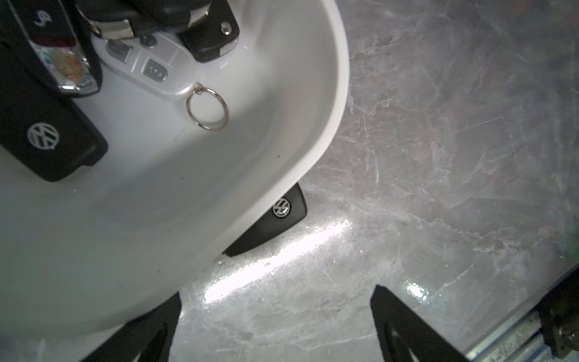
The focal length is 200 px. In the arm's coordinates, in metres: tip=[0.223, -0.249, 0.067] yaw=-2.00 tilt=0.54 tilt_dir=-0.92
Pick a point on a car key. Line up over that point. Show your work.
Car key: at (275, 219)
Spot straight below the gripper: (260, 255)
Error right in the image ≈ 0.008 m
Error up in the image ≈ 0.028 m
Image right, in the arm's axes = (cos(yaw), sin(yaw)) = (cos(-2.00), sin(-2.00)) = (-0.416, -0.909)
Image up, in the arm's axes = (-sin(yaw), cos(yaw)) = (0.909, -0.416)
Move = error right × image right + error up × image up = 0.008 × (-0.416, -0.909) + 0.028 × (0.909, -0.416) = (0.022, -0.019) m
Target = tip + move = (0.223, -0.249) + (0.022, -0.019) = (0.245, -0.268) m
Length of the move = √(0.022² + (-0.019)²) = 0.029 m
Lined up before the move (within 0.02 m)? 0.029 ≥ 0.02, so no
